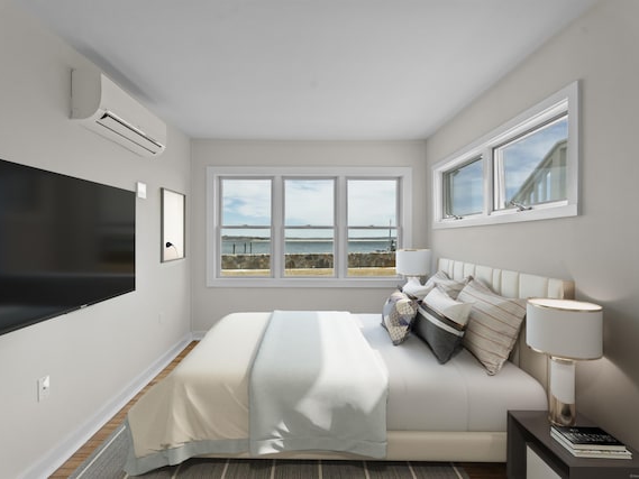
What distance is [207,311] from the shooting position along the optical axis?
14.3ft

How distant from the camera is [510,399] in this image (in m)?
1.90

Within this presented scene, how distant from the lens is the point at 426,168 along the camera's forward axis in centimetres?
440

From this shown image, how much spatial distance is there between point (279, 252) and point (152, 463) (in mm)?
2876

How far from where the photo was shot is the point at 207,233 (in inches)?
171

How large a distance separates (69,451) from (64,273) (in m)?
1.18

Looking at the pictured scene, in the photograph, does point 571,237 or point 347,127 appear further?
point 347,127

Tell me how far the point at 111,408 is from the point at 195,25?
285 centimetres

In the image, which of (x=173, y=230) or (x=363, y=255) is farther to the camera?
(x=363, y=255)

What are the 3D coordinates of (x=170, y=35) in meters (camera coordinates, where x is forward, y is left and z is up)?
(2.07, 0.95, 1.29)

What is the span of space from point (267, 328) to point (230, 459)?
0.93m

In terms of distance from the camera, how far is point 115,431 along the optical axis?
233cm

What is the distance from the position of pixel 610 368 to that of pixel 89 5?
3392 mm

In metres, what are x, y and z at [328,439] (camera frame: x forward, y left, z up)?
(1.86, -0.05, -1.12)

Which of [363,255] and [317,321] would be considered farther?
[363,255]

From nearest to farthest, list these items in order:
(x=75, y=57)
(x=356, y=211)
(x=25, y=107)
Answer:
(x=25, y=107)
(x=75, y=57)
(x=356, y=211)

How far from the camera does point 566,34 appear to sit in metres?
2.05

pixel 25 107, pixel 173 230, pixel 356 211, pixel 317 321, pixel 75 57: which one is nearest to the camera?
pixel 25 107

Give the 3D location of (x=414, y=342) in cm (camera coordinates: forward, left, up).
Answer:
(250, -71, -77)

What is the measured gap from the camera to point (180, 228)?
13.1 ft

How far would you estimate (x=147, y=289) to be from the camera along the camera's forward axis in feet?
10.6

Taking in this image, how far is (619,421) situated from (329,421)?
1.46 metres

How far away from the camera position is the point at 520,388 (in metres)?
1.93
